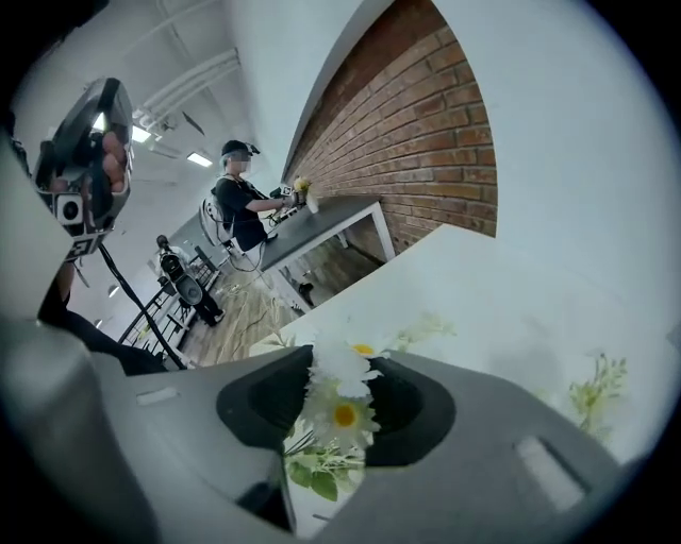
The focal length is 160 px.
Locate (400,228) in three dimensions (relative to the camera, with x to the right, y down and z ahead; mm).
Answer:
(358, -248, 906)

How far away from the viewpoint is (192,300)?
1.951 m

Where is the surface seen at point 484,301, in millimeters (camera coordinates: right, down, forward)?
(224, 48, 198)

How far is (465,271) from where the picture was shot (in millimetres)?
253

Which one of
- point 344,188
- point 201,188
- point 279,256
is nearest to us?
point 279,256

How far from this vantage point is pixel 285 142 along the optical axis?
130.1cm

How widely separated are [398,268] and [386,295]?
78 millimetres

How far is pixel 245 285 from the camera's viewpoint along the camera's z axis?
9.079ft

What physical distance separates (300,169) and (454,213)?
6.874 ft

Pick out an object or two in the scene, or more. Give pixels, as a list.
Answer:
- white table (500,318)

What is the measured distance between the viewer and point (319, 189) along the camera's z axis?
1.799 meters

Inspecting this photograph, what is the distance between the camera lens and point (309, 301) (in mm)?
1616

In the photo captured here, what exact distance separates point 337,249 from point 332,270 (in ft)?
1.514

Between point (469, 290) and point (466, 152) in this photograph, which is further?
point (466, 152)

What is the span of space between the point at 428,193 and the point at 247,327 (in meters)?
2.155

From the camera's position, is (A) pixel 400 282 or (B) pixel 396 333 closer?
(B) pixel 396 333

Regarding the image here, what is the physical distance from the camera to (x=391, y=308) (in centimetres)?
27.3

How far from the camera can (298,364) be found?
8.8cm
